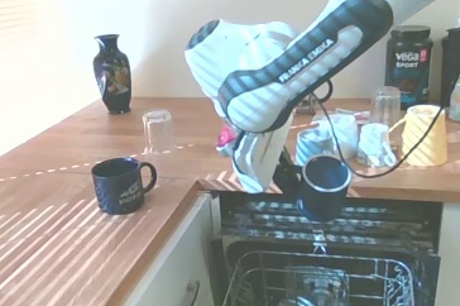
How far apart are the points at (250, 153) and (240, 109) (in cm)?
14.7
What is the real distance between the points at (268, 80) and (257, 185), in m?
0.232
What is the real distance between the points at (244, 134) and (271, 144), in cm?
6.5
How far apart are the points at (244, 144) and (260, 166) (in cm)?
4.5
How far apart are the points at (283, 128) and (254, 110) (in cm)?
25.0
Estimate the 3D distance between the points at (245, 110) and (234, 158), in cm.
14.0
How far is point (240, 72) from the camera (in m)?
0.671
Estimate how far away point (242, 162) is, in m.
0.805
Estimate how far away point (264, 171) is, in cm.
83.3
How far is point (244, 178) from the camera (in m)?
0.823
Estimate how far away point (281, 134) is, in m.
0.896
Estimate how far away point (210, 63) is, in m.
0.749
